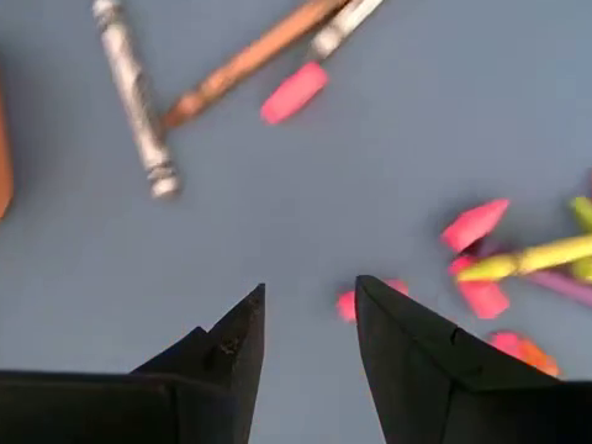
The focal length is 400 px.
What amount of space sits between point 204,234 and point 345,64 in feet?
0.29

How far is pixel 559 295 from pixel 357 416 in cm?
9.8

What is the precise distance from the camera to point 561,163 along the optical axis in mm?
168

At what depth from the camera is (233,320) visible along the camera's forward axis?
77mm

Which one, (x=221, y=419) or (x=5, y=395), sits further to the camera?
(x=221, y=419)

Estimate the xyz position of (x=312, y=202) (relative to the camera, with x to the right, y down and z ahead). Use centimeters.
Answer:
(0.6, -0.8, 16.4)

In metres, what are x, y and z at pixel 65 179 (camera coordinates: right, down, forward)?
(-0.094, -0.018, 0.156)

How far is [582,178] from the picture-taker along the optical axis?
0.556 ft

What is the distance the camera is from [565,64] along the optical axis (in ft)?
0.54

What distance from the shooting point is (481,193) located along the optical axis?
0.17m

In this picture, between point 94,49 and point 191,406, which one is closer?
point 191,406

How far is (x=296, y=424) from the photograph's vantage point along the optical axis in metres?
0.17

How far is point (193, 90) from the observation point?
15.4 cm

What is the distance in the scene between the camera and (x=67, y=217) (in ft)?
0.52

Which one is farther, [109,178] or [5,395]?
[109,178]

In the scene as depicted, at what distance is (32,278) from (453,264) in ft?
0.57

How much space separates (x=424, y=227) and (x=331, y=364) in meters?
0.07

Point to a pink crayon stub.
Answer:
(349, 302)

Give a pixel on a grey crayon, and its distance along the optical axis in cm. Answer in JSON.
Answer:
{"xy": [138, 99], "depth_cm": 15.2}
